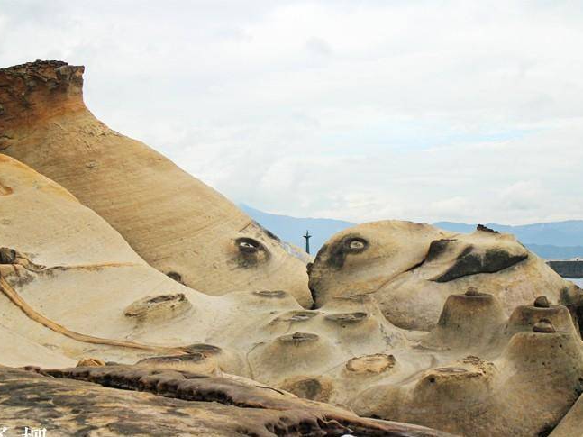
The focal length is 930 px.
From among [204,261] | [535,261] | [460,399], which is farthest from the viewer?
[204,261]

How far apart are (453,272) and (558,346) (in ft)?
6.93

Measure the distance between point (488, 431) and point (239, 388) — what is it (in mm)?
2428

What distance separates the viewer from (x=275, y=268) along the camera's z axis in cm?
1050

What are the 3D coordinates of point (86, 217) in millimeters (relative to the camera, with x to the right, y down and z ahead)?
(-2032, -9, 9307)

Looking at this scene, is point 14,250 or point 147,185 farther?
point 147,185

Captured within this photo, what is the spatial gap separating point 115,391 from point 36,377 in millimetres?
442

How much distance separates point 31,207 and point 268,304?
2.54 metres

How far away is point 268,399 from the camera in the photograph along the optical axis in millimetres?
3996

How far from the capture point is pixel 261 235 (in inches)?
439

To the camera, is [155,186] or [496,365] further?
[155,186]

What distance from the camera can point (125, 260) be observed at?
8940 millimetres

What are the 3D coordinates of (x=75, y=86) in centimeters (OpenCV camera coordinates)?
(-272, -167, 1179)

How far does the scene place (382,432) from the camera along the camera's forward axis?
3852 millimetres

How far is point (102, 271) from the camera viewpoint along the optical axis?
28.3 feet

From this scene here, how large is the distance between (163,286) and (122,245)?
83 cm

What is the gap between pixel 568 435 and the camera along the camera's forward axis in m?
5.86

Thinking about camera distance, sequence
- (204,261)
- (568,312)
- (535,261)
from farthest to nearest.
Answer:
1. (204,261)
2. (535,261)
3. (568,312)

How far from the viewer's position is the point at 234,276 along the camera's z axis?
1020 cm

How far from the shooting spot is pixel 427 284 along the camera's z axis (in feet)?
28.1

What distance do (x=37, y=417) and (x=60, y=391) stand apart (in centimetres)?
43

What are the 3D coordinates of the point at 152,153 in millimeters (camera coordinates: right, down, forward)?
(-1720, -804, 11599)

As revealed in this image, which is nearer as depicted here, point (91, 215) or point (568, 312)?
point (568, 312)
